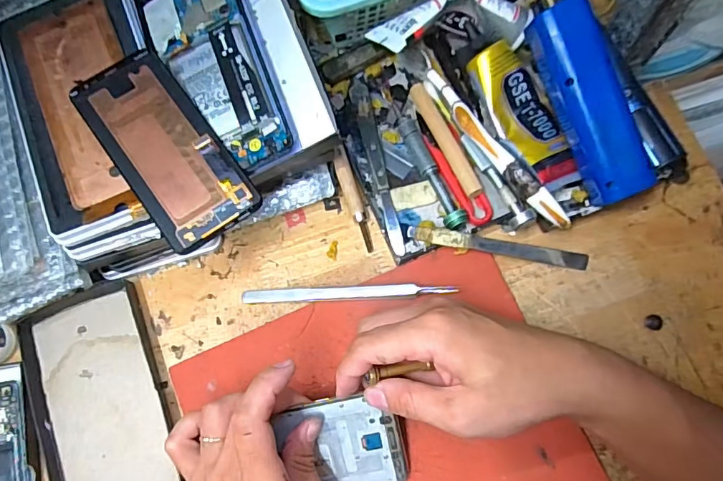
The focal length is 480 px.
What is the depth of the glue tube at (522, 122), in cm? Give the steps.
Opposite edges: (494, 41), (561, 186)
Physical size: about 11.6 cm
Size in pixels = sqrt((561 - 494)^2 + (186 - 41)^2) = 160 px
Distance = focal length * physical size / size in pixels = 480 * 11.6 / 160 = 34.8 cm
